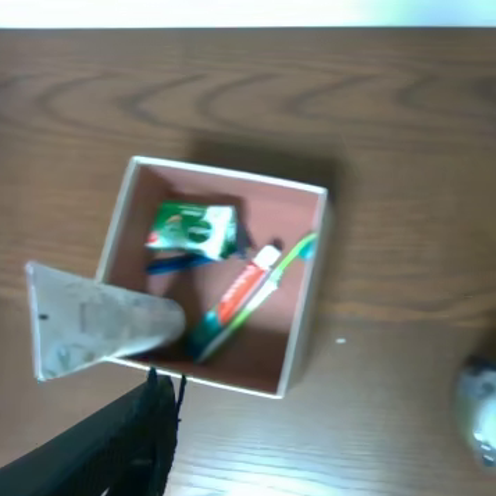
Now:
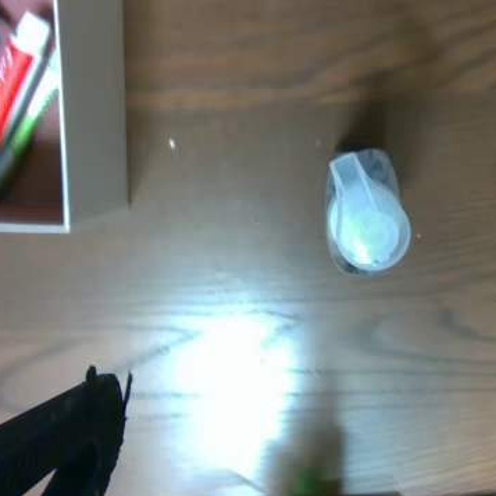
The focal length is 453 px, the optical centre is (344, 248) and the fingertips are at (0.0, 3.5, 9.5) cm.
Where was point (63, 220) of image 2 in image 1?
[276, 392]
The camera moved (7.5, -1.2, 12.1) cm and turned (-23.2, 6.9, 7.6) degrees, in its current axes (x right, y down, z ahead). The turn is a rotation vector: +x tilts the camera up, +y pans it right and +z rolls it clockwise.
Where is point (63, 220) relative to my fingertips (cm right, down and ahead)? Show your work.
Same point in image 1: (276, 392)
Lens distortion: small
With the camera's turn undone = (276, 392) rotated by (23.2, -6.9, -7.6) degrees = (230, 216)
Parallax in x = 230 − 63 = 167 px
Pixels from centre = 230 − 344 = -114 px
Depth = (focal length × move right − pixels from centre × move ahead) ÷ parallax = (453 × 7.5 − (-114) × 12.1) ÷ 167 = (3397.5 − (-1379.4)) ÷ 167 = 4776.9 ÷ 167 = 28.6 cm
Right of the camera ≈ -18.0 cm
Down from the camera ≈ -1.8 cm
From the fingertips = (right, down, depth) − fingertips = (-18.0, -1.8, 28.6) − (0.0, 3.5, 9.5) = (-18.0, -5.3, 19.1) cm
Would the fingertips close on that exact spot? no
